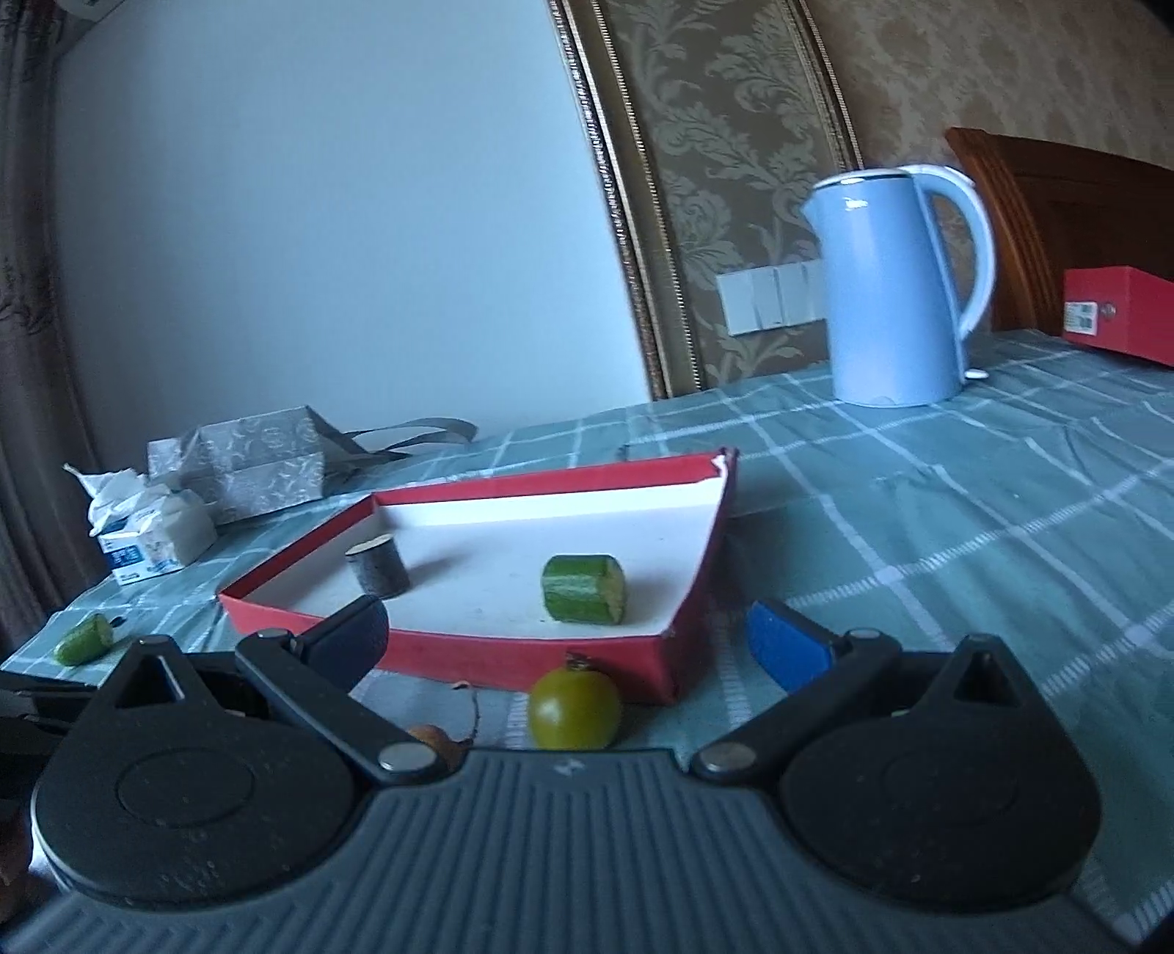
### Camera distance of the blue kettle, in metres? Number only.
0.442

### How wide is the green cucumber chunk at pixel [580, 588], for grasping purposes, in metres? Number only.
0.040

### Give me the range from the camera to the green cucumber chunk at pixel [580, 588]. (Unit: metres) Number only.
0.250

### For this image, determine the depth of the green tomato at pixel [572, 710]. (Unit: metres) Number only.
0.171

